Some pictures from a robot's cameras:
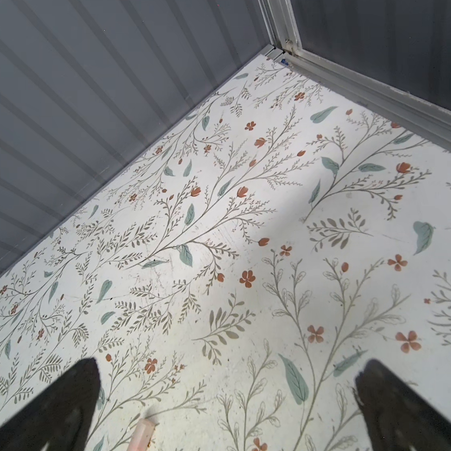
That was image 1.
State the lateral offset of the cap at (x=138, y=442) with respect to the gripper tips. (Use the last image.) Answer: 75 millimetres to the left.
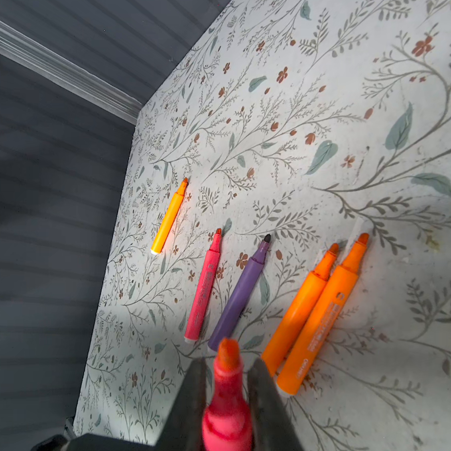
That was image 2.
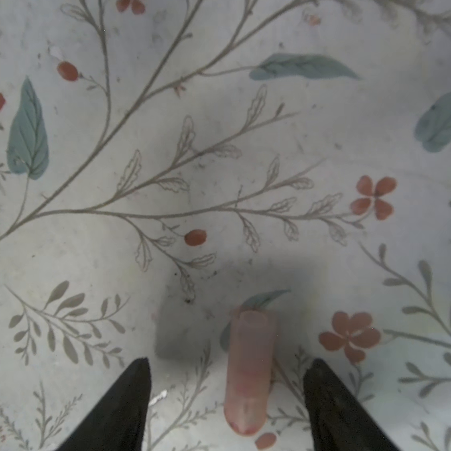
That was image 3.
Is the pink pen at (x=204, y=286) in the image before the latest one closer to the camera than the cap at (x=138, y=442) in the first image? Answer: No.
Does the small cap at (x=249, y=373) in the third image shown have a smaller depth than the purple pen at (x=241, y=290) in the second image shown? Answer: Yes.
